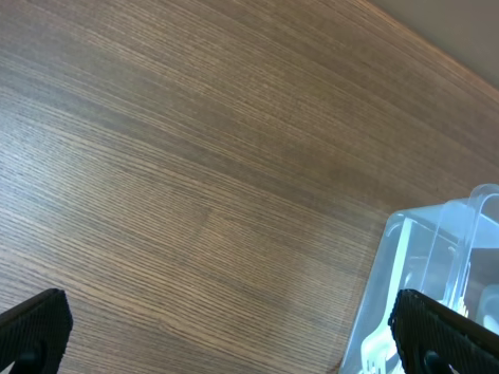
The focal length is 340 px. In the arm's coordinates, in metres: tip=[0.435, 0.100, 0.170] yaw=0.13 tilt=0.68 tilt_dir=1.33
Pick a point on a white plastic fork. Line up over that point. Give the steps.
White plastic fork: at (377, 343)
Going straight down, the gripper lands at: (166, 266)
Error right in the image ≈ 0.193 m
Error up in the image ≈ -0.072 m
Image right, in the arm's axes = (cos(yaw), sin(yaw)) = (cos(0.13), sin(0.13)) = (0.992, 0.130)
Image up, in the arm's axes = (-sin(yaw), cos(yaw)) = (-0.130, 0.992)
Move = error right × image right + error up × image up = 0.193 × (0.992, 0.130) + (-0.072) × (-0.130, 0.992) = (0.201, -0.046) m
New position = tip + move = (0.435, 0.100) + (0.201, -0.046) = (0.636, 0.054) m
Length of the move = √(0.201² + (-0.046)²) = 0.206 m
Lined up already (within 0.02 m)? 0.206 ≥ 0.02, so no
